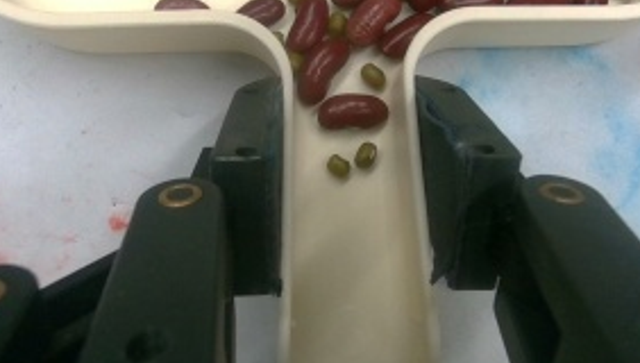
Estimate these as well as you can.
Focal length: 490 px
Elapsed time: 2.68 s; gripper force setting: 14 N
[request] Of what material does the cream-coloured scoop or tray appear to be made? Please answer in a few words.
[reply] Smooth, rigid plastic
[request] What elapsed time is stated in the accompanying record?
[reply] The stated elapsed time is 2.68 s.
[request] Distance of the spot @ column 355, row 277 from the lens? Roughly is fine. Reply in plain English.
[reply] Looks like 10 cm.
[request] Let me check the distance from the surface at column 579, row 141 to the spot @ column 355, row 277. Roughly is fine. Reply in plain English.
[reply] roughly 6 cm
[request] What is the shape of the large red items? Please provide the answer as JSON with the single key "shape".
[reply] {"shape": "kidney-shaped"}
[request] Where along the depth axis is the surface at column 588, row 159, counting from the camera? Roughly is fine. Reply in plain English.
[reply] Maybe 11 cm.
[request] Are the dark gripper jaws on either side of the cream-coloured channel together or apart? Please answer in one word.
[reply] Apart
